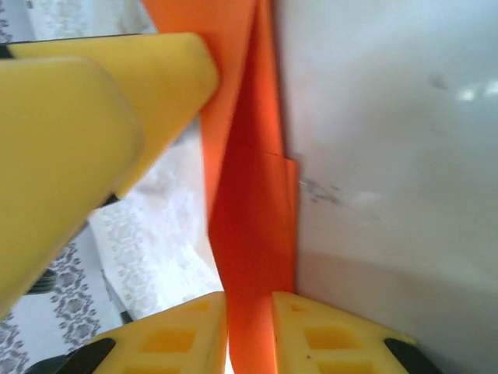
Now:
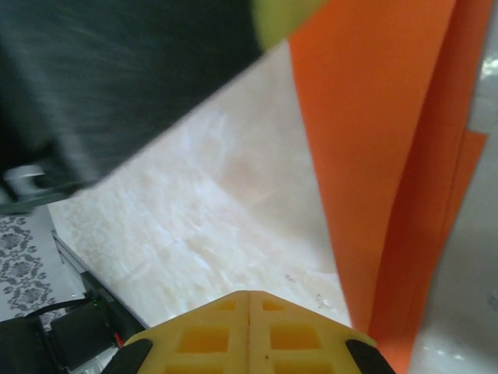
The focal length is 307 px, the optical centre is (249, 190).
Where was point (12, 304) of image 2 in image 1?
[66, 338]
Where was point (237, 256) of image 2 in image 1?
hidden
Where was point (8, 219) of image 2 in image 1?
[65, 259]
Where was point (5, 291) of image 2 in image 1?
[61, 326]
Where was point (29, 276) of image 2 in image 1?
[81, 312]
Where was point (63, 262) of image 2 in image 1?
[110, 300]
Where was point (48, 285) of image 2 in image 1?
[97, 321]
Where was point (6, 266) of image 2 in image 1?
[62, 303]
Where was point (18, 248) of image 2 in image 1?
[72, 286]
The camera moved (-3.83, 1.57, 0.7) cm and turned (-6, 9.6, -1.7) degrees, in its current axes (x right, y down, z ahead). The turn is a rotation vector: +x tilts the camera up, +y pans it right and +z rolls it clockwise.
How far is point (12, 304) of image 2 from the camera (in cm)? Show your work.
Match in image 1: (66, 338)
Lens distortion: small
Corrected for the turn = (66, 338) rotated by (6, -9.6, 1.7) degrees = (-6, 309)
Shift in x = -6 − 12 = -18 px
Pixels from centre = -6 − 249 = -255 px
Depth = (focal length × move right − pixels from centre × move ahead) ÷ shift = (307 × (-3.83) − (-255) × 0.7) ÷ (-18) = (-1175.81 − (-178.5)) ÷ (-18) = -997.31 ÷ (-18) = 55.4 cm
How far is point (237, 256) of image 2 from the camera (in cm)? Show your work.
Match in image 1: hidden, so can't triangulate
Depth ≈ 14.7 cm
